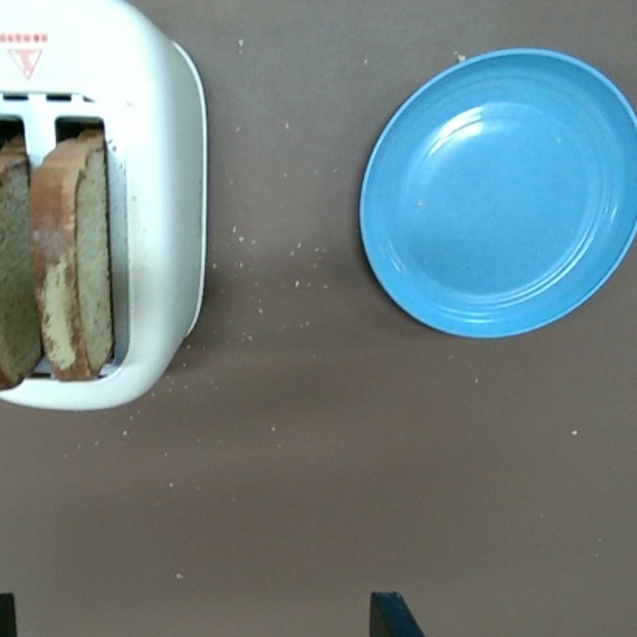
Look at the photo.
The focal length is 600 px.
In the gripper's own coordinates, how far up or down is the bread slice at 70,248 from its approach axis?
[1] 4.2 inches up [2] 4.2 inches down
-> 1
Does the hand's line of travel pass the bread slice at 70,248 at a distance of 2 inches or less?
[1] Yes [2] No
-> 2
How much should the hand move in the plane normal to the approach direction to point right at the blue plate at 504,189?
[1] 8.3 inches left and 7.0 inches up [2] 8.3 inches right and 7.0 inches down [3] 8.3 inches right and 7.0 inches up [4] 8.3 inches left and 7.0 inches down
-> 3
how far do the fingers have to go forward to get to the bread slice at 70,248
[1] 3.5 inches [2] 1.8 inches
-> 1
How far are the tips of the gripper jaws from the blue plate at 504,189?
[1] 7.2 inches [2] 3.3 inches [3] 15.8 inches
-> 3
